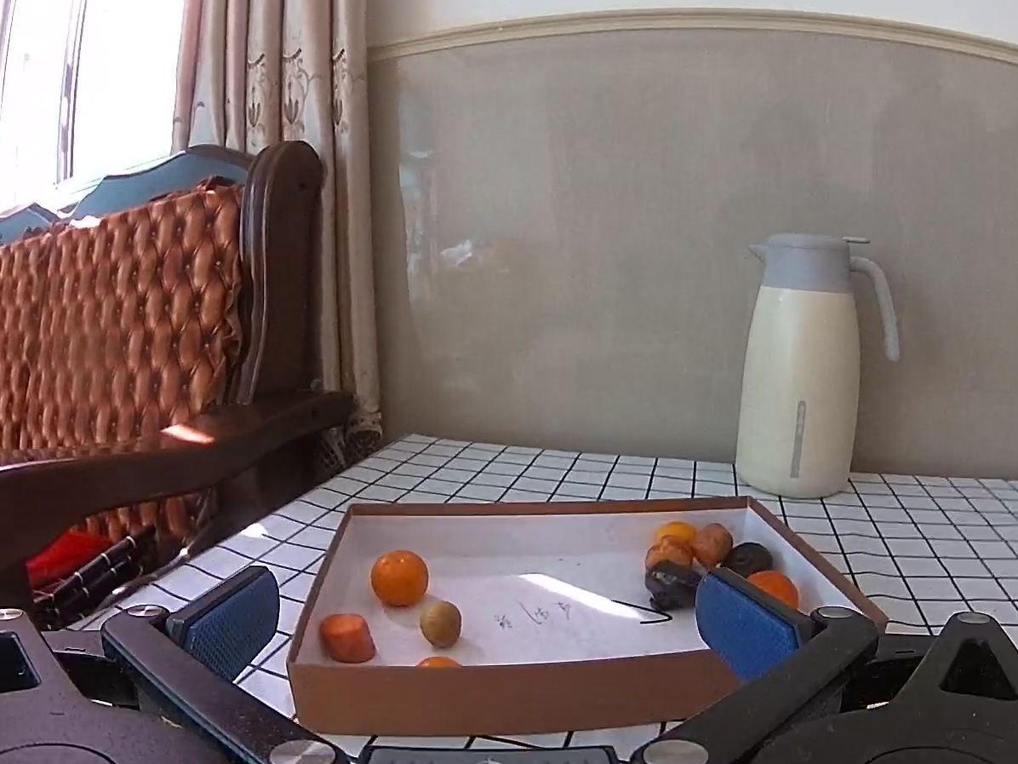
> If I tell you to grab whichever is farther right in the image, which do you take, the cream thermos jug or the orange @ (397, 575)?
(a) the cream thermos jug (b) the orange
(a) the cream thermos jug
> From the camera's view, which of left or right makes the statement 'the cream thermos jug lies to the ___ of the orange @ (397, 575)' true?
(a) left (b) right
(b) right
